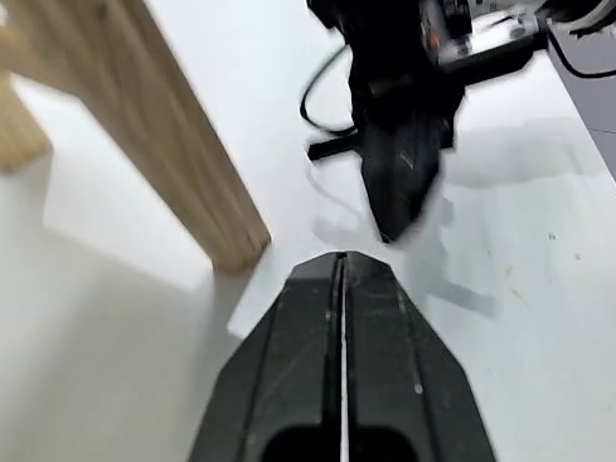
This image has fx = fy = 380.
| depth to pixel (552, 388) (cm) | 18.1 |
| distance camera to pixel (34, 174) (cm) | 26.9 |
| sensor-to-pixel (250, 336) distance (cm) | 6.6 |
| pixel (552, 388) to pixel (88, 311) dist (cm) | 23.9 |
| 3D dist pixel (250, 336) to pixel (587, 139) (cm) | 36.7 |
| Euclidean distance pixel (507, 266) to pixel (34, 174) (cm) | 31.3 |
